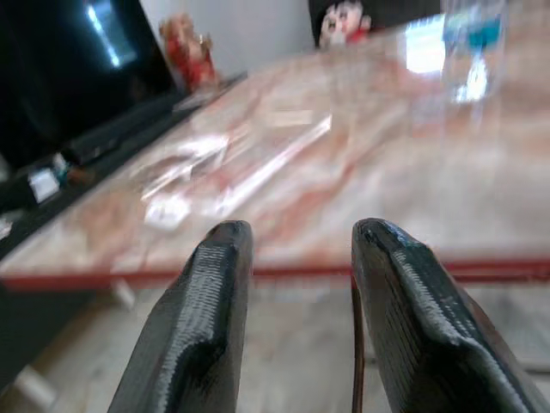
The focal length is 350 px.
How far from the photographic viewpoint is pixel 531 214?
7.99 inches

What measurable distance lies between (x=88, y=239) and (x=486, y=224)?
0.332 meters

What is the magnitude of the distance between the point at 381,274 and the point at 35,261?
356 mm

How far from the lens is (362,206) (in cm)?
25.4

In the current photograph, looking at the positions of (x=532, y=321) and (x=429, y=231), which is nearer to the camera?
(x=429, y=231)

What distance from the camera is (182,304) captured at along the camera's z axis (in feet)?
0.198

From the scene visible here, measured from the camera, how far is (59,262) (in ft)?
1.010

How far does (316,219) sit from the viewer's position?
0.254 m

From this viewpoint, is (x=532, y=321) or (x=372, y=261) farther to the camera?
(x=532, y=321)

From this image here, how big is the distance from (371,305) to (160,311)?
0.051m

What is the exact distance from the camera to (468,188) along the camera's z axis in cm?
24.0

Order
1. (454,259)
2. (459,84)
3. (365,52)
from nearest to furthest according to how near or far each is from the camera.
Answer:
(454,259)
(459,84)
(365,52)

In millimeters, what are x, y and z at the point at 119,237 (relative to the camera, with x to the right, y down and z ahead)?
(-144, 30, 312)

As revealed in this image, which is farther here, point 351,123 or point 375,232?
point 351,123

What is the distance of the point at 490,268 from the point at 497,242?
15 mm

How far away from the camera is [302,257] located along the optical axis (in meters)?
0.227

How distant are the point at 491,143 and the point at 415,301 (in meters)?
0.280

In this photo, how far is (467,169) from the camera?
10.23 inches

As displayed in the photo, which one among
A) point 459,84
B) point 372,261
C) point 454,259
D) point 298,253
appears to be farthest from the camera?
point 459,84

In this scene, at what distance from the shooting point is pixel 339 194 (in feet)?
0.909

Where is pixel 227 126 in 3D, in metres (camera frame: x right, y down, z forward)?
(-0.080, -0.121, 0.541)

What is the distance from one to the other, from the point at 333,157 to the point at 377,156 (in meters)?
0.044

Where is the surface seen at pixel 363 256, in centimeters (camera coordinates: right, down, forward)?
(2.3, 1.4, 9.2)
